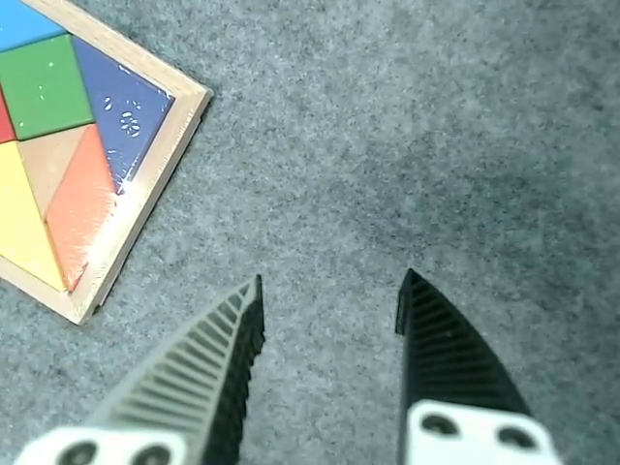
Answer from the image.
lens-to-point at 609,194 distance (millimetres) = 178
the point at 356,448 depth (from camera) (millimetres) = 205
depth reading for the point at 329,344 (millimetres) = 196
nearest pick (the point at 31,410, the point at 399,239) = point at 399,239
Euclidean the point at 230,128–the point at 329,344 (millimetres) = 104
est. distance the point at 356,448 to the point at 31,410 (millimetres) = 159
